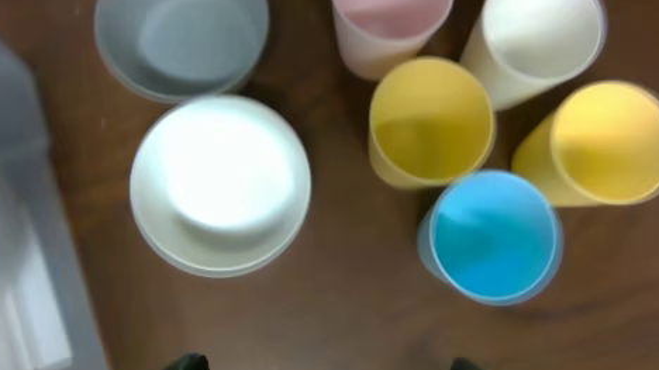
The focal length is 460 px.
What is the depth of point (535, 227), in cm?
28.2
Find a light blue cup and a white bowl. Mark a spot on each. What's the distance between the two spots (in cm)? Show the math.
Light blue cup: at (490, 241), depth ≈ 33.9 cm
White bowl: at (221, 172), depth ≈ 34.6 cm
Difference in the image plane ≈ 20.8 cm
Depth difference = 34.6 - 33.9 = 0.7 cm
Straight-line distance = √(difference in the image plane² + depth difference²) = √(20.8² + 0.7²) = 20.8 cm
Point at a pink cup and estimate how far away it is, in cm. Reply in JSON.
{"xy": [390, 7], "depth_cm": 34.8}
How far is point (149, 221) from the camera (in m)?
0.307
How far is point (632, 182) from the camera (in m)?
0.289
